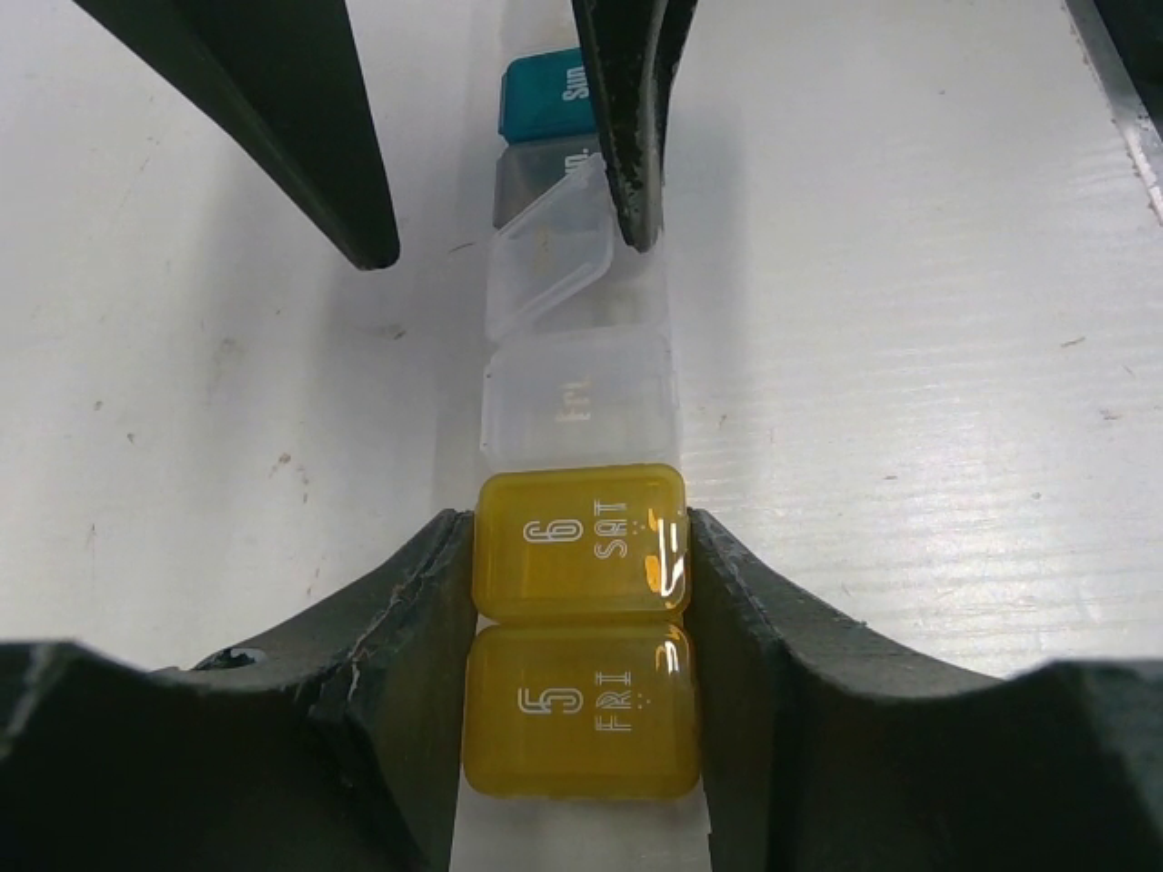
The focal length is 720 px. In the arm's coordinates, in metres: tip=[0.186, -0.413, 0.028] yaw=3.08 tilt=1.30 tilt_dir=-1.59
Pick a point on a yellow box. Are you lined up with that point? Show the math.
Yellow box: pixel (575, 709)
Spot straight below the gripper: (582, 529)
Error right in the image ≈ 0.001 m
Error up in the image ≈ -0.036 m
Image right, in the arm's axes = (cos(yaw), sin(yaw)) = (cos(3.08), sin(3.08)) = (-0.998, 0.062)
Image up, in the arm's axes = (-sin(yaw), cos(yaw)) = (-0.062, -0.998)
Move = error right * image right + error up * image up = 0.001 * (-0.998, 0.062) + (-0.036) * (-0.062, -0.998) = (0.001, 0.036) m
Target = tip + move = (0.186, -0.413) + (0.001, 0.036) = (0.187, -0.377) m
Distance to move = sqrt(0.001^2 + 0.036^2) = 0.036 m
Lined up (within 0.02 m)? 0.036 >= 0.02, so no
